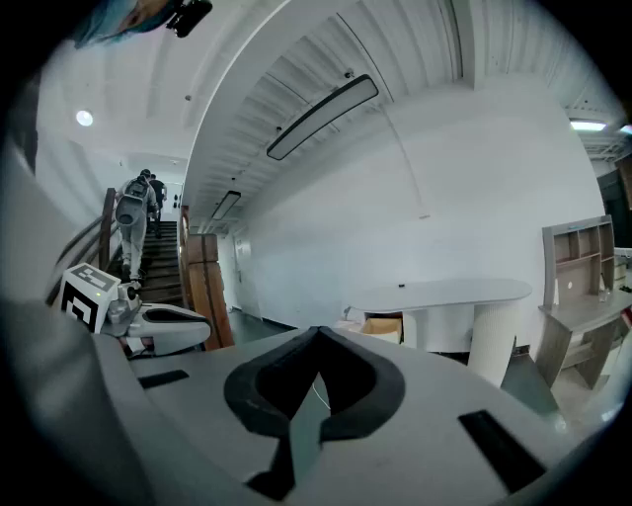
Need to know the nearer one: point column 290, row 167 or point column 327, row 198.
point column 327, row 198
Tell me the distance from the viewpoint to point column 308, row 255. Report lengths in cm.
190 centimeters
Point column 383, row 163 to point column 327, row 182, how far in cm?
67 centimeters
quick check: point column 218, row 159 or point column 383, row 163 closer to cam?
point column 383, row 163
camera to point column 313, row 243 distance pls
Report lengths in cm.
184 centimeters
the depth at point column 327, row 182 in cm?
164 centimeters
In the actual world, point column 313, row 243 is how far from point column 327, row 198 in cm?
57 centimeters
